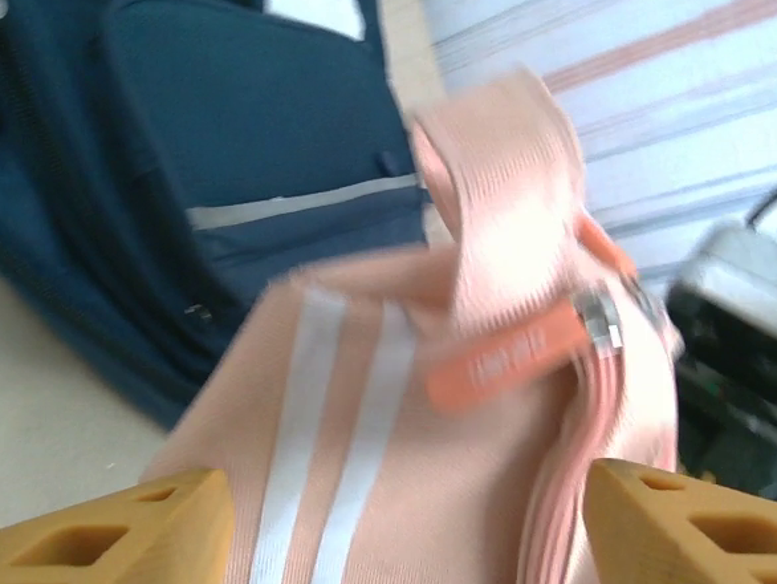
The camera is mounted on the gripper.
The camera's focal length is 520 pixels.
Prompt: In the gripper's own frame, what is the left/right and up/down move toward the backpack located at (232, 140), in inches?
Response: 3.3 in to the left, 1.2 in up.

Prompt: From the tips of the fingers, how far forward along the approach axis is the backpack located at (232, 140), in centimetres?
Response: 18.2 cm.

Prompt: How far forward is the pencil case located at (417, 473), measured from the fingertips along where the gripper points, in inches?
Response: 0.4 in.

